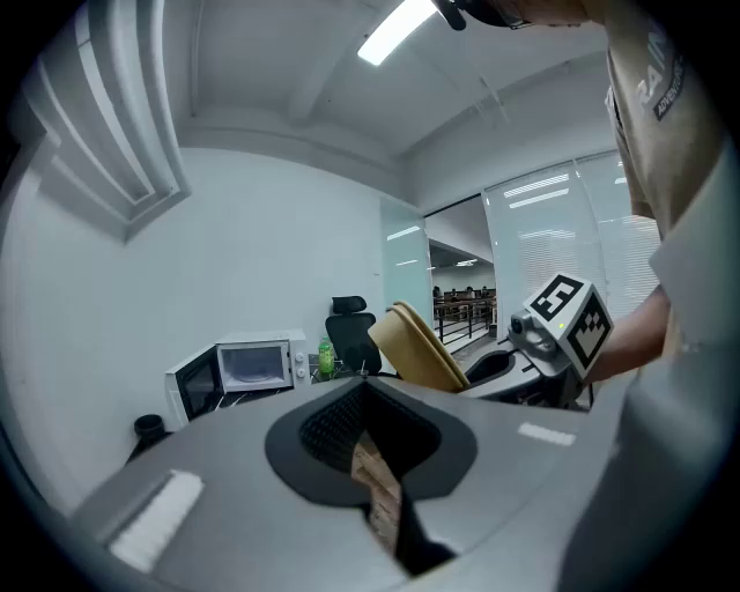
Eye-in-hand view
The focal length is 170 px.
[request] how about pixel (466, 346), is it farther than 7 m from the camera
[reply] nope
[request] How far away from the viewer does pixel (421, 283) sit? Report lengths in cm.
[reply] 227.2 cm
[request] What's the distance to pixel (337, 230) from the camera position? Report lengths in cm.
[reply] 167.0 cm
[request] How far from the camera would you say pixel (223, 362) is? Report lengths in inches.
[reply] 25.0 in
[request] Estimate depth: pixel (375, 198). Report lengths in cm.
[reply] 198.2 cm
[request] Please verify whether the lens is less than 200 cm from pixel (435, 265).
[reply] nope
